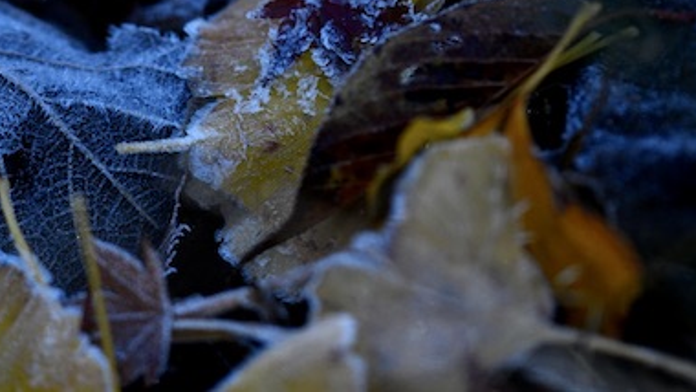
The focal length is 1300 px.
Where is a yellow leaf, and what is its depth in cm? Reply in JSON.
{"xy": [570, 240], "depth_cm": 22.1}
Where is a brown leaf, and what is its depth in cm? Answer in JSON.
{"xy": [422, 87], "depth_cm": 24.8}
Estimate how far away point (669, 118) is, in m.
0.240
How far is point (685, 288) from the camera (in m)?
0.227
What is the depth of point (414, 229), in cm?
21.8
